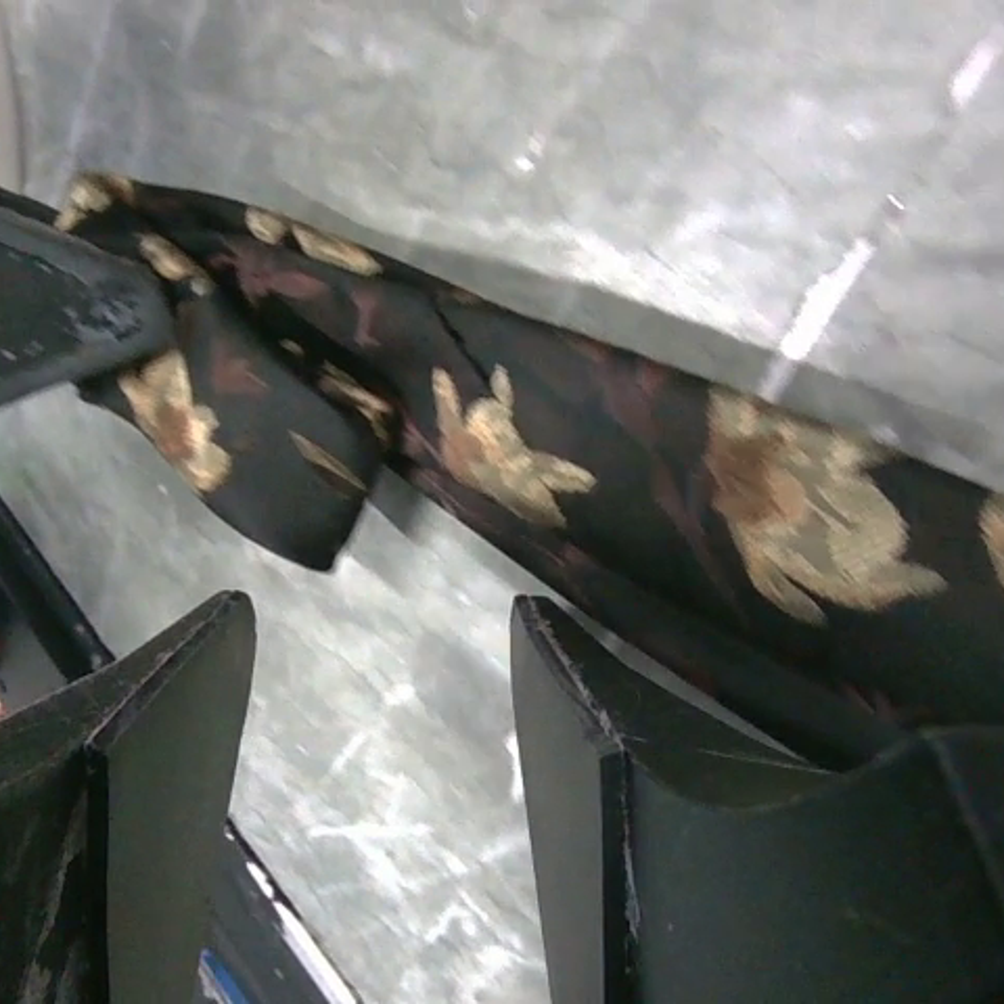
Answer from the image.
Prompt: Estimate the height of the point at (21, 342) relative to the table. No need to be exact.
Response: approximately 2 in

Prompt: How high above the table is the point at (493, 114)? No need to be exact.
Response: approximately 0 in

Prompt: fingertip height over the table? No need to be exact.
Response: approximately 1 in

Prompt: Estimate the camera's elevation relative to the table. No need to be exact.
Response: approximately 4 in

